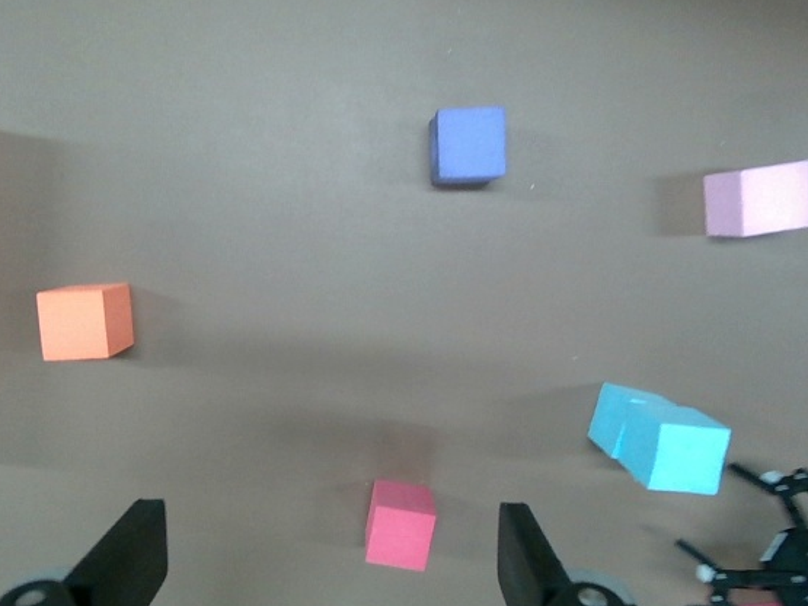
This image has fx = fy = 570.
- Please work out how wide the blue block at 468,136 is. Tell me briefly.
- 63 millimeters, roughly.
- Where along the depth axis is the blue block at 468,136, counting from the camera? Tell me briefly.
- Estimated at 490 millimeters.
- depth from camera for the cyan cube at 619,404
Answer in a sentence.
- The depth is 540 millimeters.
